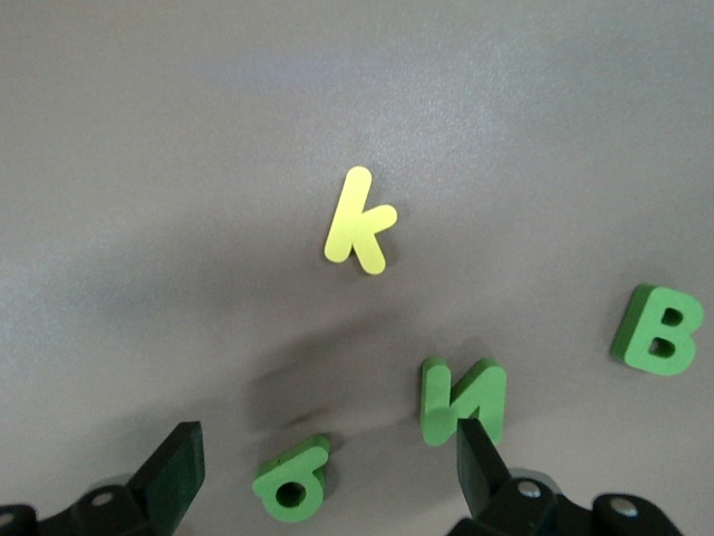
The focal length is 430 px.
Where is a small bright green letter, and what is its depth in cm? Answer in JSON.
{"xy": [653, 341], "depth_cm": 16.1}
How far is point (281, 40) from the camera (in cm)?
14.6
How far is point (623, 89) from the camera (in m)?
0.15
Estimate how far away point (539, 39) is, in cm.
14.7
